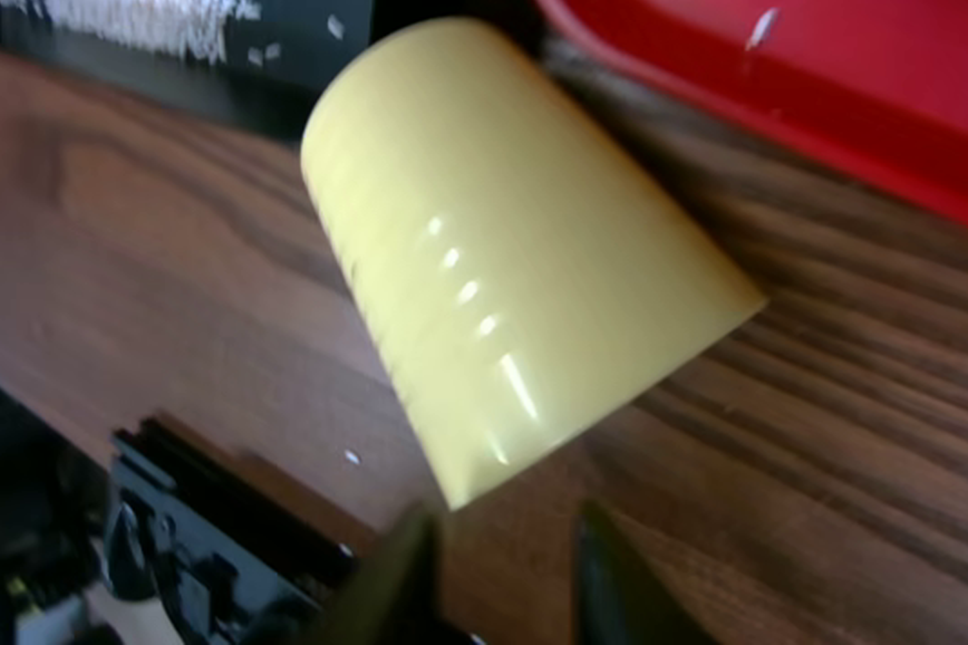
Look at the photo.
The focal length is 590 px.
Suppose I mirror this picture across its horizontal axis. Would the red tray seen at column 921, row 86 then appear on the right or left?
Right
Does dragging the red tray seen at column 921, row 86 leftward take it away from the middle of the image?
No
